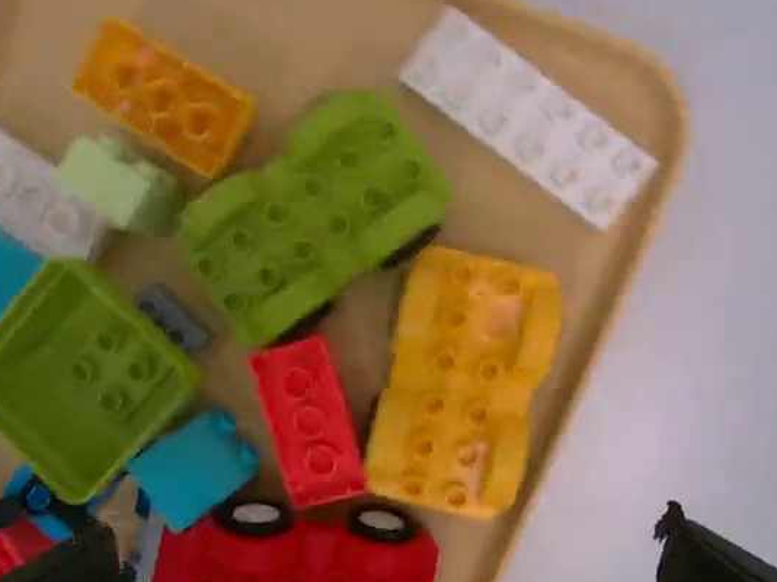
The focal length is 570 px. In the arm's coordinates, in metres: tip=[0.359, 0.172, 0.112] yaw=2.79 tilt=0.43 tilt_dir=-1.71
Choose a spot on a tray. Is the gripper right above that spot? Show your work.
Tray: at (347, 38)
Where the gripper would land: (419, 429)
Offset right in the picture ≈ -0.029 m
Offset up in the picture ≈ 0.149 m
Picture right, in the arm's axes = (cos(yaw), sin(yaw)) = (cos(2.79), sin(2.79)) = (-0.939, 0.344)
Picture up, in the arm's axes = (-sin(yaw), cos(yaw)) = (-0.344, -0.939)
Move = offset right * picture right + offset up * picture up = -0.029 * (-0.939, 0.344) + 0.149 * (-0.344, -0.939) = (-0.024, -0.150) m
Target = tip + move = (0.359, 0.172) + (-0.024, -0.150) = (0.335, 0.022) m
Distance to move = sqrt((-0.024)^2 + (-0.150)^2) = 0.152 m
Lined up (within 0.02 m)? 0.152 >= 0.02, so no
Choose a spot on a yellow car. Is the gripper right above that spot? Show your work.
Yellow car: at (461, 380)
Where the gripper would land: (419, 429)
Offset right in the picture ≈ 0.015 m
Offset up in the picture ≈ 0.017 m
Picture right, in the arm's axes = (cos(yaw), sin(yaw)) = (cos(2.79), sin(2.79)) = (-0.939, 0.344)
Picture up, in the arm's axes = (-sin(yaw), cos(yaw)) = (-0.344, -0.939)
Move = offset right * picture right + offset up * picture up = 0.015 * (-0.939, 0.344) + 0.017 * (-0.344, -0.939) = (-0.020, -0.011) m
Target = tip + move = (0.359, 0.172) + (-0.020, -0.011) = (0.339, 0.161) m
Distance to move = sqrt((-0.020)^2 + (-0.011)^2) = 0.023 m
Lined up (within 0.02 m)? 0.023 >= 0.02, so no
